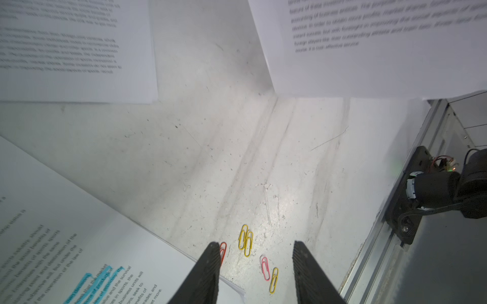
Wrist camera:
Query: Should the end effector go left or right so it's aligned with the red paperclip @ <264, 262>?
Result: Right
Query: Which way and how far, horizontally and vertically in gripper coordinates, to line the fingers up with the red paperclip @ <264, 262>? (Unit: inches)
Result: Right 1 inch, down 5 inches
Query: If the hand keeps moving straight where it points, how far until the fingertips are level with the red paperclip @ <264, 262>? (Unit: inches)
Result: 3 inches
